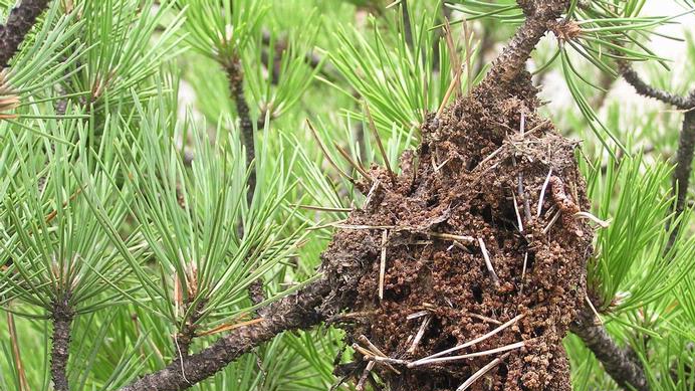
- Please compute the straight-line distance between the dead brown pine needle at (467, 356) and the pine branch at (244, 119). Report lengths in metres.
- It's about 0.247 metres.
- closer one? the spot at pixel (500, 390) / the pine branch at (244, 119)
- The spot at pixel (500, 390) is closest.
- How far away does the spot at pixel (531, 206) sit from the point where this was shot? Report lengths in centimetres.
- I'd estimate 45.5 centimetres.
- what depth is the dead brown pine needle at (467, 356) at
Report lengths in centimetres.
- Its depth is about 44.0 centimetres.
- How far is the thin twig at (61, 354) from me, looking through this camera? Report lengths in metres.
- I'd estimate 0.495 metres.
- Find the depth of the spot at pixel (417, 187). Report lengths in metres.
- Close to 0.477 metres.
